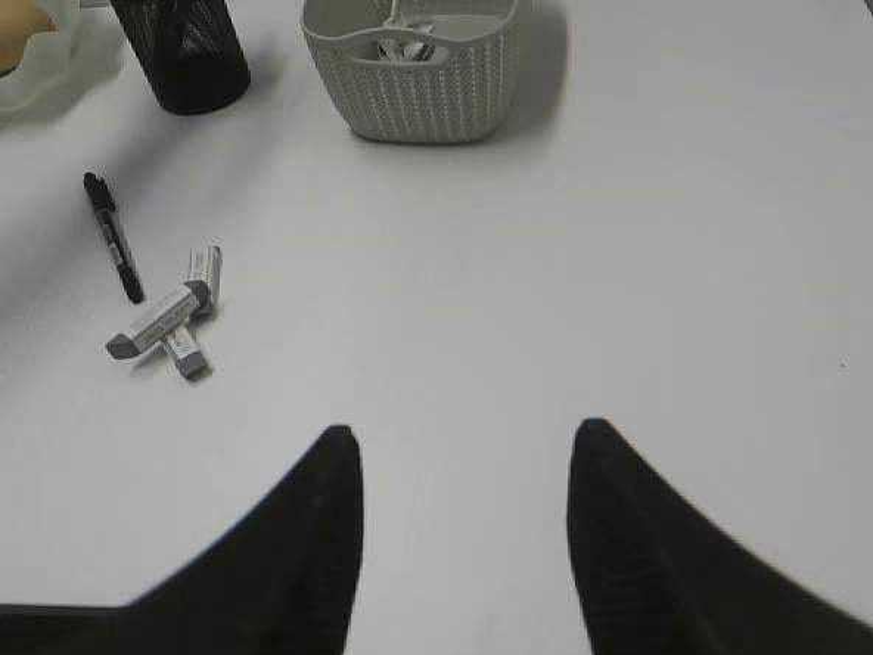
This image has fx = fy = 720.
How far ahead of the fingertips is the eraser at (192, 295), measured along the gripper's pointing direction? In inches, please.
11.9 in.
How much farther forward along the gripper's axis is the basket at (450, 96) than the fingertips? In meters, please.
0.409 m.
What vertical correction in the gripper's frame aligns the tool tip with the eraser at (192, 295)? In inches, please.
3.4 in down.
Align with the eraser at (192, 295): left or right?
Left.
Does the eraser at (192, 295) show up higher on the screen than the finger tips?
Yes.
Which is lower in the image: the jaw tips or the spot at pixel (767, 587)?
The spot at pixel (767, 587).
